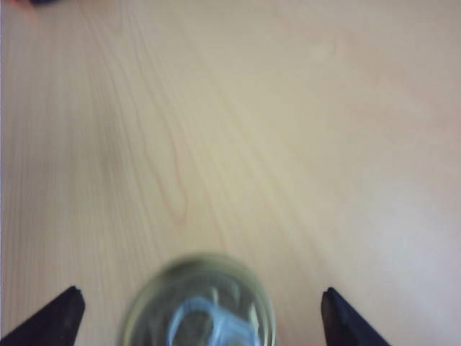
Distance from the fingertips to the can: 0.106 m.
